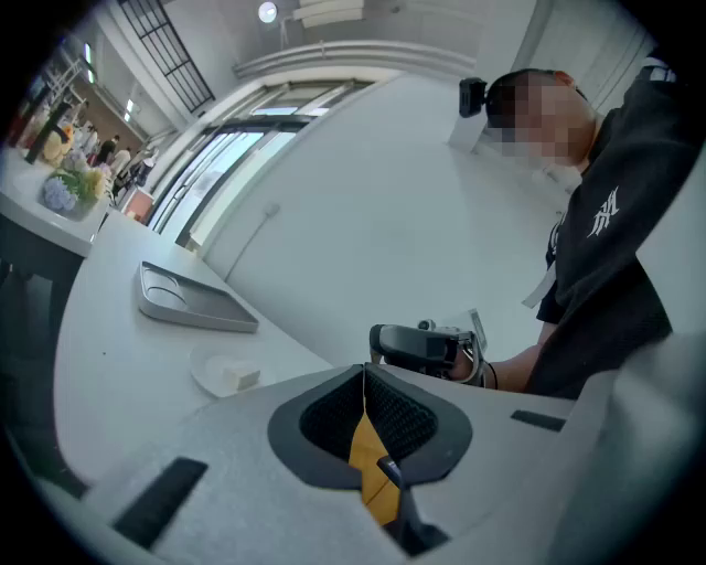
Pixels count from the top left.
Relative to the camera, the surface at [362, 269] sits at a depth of 81.5 centimetres.
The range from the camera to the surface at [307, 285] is 80.9 centimetres.
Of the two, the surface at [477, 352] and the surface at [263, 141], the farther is the surface at [263, 141].
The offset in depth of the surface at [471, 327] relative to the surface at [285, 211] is -73.6 centimetres.
